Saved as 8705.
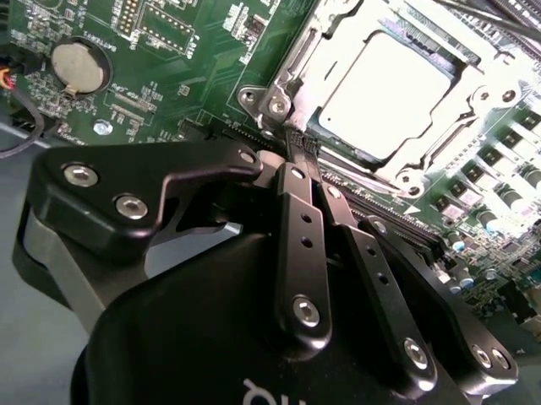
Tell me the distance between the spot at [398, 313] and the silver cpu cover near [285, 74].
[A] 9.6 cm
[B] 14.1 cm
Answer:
[A] 9.6 cm
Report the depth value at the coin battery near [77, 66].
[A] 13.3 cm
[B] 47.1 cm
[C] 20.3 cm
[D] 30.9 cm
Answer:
[A] 13.3 cm
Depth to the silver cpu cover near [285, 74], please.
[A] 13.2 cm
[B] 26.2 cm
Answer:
[A] 13.2 cm
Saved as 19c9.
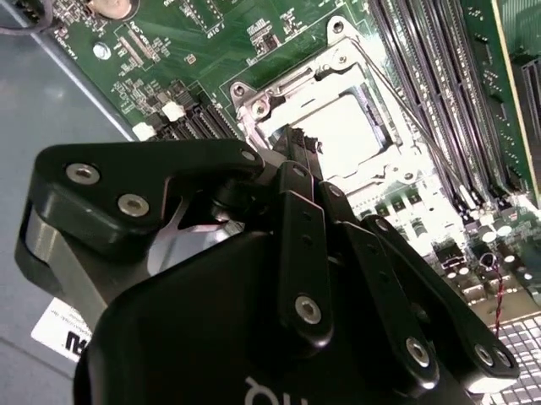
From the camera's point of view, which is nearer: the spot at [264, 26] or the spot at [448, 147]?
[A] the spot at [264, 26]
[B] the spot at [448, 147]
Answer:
[A] the spot at [264, 26]
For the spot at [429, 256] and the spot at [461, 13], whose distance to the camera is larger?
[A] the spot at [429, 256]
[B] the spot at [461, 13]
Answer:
[A] the spot at [429, 256]
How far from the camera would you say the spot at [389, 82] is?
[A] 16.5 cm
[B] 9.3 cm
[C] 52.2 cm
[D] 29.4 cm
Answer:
[A] 16.5 cm
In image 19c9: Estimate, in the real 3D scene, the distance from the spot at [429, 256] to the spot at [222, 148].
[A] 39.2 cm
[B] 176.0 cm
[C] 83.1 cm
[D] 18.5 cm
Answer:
[D] 18.5 cm
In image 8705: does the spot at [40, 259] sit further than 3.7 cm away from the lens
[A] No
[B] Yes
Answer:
[B] Yes
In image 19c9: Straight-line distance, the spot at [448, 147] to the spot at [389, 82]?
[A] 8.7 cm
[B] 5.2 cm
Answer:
[B] 5.2 cm
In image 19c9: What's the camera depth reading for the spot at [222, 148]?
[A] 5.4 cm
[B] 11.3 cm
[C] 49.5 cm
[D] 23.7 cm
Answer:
[B] 11.3 cm
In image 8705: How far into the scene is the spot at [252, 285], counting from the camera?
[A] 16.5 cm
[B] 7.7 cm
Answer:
[B] 7.7 cm
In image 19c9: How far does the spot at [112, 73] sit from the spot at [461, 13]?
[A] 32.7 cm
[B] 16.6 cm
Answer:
[B] 16.6 cm
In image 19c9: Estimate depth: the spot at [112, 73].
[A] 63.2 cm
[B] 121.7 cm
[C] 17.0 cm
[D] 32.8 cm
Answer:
[C] 17.0 cm
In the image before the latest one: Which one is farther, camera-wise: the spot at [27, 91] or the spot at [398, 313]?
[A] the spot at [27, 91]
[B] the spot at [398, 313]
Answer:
[A] the spot at [27, 91]
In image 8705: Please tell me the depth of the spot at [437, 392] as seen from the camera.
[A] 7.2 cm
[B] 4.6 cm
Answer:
[A] 7.2 cm
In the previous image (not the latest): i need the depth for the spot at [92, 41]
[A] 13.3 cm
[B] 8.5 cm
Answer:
[A] 13.3 cm
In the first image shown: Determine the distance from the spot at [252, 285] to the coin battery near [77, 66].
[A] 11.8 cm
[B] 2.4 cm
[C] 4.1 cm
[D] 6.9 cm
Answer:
[A] 11.8 cm
